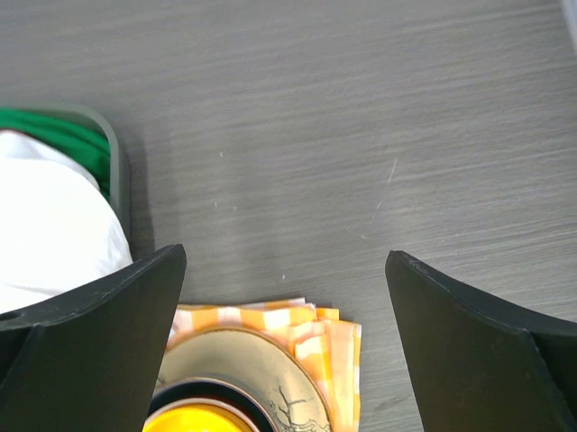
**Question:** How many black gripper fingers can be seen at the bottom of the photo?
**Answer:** Two fingers

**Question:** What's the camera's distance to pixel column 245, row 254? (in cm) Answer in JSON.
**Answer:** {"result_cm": 37.9}

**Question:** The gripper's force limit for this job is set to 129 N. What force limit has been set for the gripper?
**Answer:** 129 N

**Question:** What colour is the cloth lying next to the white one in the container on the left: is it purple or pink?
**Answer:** Green

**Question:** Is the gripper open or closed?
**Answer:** Open

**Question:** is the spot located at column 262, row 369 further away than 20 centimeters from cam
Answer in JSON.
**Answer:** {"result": true}

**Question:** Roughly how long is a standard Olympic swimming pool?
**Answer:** An Olympic swimming pool is 50 metres long.

